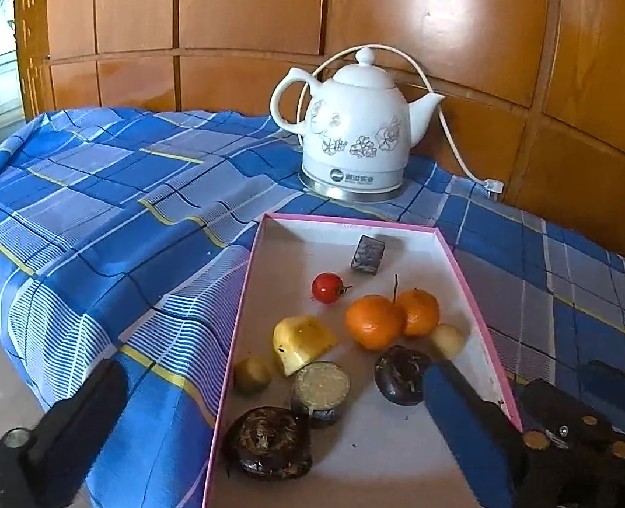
Identify whichever of the spot at pixel x=145, y=61 and the spot at pixel x=271, y=281 lies farther from the camera.
Answer: spot at pixel x=145, y=61
Say how much deeper the spot at pixel x=454, y=306 sits than the spot at pixel x=402, y=439. Measure in cm. Leave out the unit.
Answer: 10.3
Which of the spot at pixel x=388, y=436 and the spot at pixel x=217, y=33 is at the greater distance from the camera?
Answer: spot at pixel x=217, y=33
